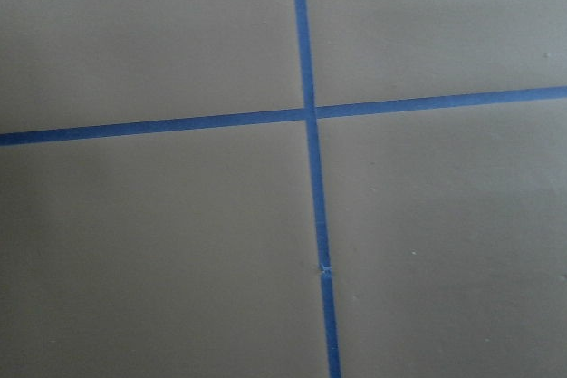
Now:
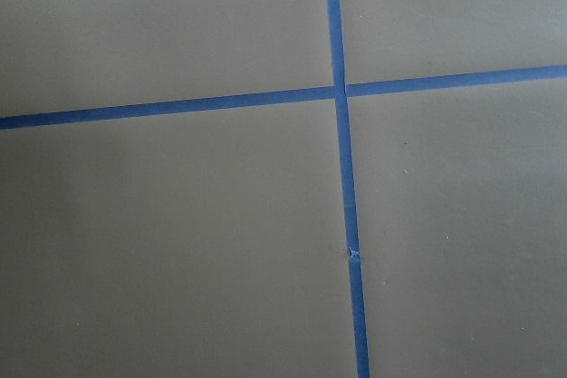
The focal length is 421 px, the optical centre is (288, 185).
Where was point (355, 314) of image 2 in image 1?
[326, 328]
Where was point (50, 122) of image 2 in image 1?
[25, 142]
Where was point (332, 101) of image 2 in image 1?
[303, 122]
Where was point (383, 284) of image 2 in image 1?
[353, 298]
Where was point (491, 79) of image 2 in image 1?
[452, 102]
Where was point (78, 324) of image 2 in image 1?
[50, 342]
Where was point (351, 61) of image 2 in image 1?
[321, 84]
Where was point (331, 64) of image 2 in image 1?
[302, 87]
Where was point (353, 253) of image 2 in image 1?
[325, 269]
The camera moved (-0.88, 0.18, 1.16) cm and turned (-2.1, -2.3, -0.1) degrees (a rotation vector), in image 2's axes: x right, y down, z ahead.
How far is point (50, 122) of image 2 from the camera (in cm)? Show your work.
Match in image 1: (25, 142)
Lens distortion: small
With the camera's turn undone = (25, 142) rotated by (2.1, 2.3, 0.1) degrees = (47, 127)
Disparity in y = 127 - 122 = 5 px, too small to triangulate
Depth ≈ 34.8 cm
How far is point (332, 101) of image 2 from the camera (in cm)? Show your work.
Match in image 1: (303, 122)
Lens distortion: small
With the camera's turn undone = (303, 122) rotated by (2.1, 2.3, 0.1) degrees = (320, 106)
Disparity in x = 320 - 332 = -12 px
Pixels from centre = 320 - 288 = 32 px
Depth = (focal length * move right - pixels from centre * move ahead) / disparity = (421 * (-0.88) - 32 * 1.16) / (-12) = (-370.48 - 37.12) / (-12) = -407.6 / (-12) = 34.0 cm
